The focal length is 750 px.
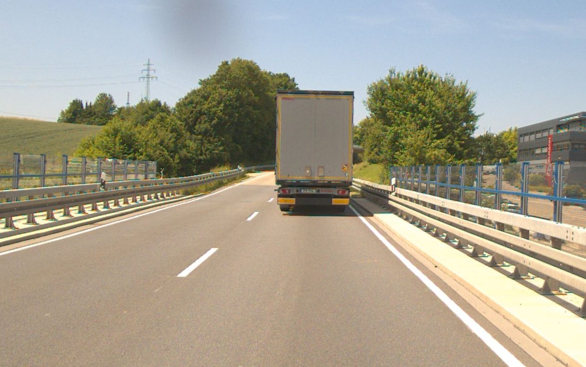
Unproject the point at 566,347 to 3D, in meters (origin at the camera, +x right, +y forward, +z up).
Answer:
(2.29, 6.20, -1.30)

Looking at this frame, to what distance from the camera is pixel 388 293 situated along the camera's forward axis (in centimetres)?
936

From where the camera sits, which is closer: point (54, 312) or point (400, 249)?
point (54, 312)

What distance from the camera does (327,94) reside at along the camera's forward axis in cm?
2423

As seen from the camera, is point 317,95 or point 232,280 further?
point 317,95

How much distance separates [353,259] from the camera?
1299cm

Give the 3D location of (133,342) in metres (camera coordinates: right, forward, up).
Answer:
(-1.39, 6.67, -1.32)

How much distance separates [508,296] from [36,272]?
6.61 meters

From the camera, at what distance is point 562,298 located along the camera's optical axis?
832 centimetres

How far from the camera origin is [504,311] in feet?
26.4

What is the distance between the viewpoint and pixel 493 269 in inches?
428

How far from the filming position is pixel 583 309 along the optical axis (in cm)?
757

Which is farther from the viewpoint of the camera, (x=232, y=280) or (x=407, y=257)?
(x=407, y=257)

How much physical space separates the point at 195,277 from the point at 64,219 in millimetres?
10551

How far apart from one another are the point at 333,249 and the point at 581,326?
7963 mm

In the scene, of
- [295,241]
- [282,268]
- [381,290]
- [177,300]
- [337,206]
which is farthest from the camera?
[337,206]

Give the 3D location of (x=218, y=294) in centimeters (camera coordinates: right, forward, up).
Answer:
(-90, 914, -127)

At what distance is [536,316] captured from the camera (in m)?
7.36

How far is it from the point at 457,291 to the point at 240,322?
124 inches

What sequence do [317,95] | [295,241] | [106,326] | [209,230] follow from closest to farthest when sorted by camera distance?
[106,326], [295,241], [209,230], [317,95]

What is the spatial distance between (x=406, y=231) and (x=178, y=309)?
1032 centimetres

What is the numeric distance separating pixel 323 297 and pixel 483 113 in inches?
2033

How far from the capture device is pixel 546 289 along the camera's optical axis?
8855mm
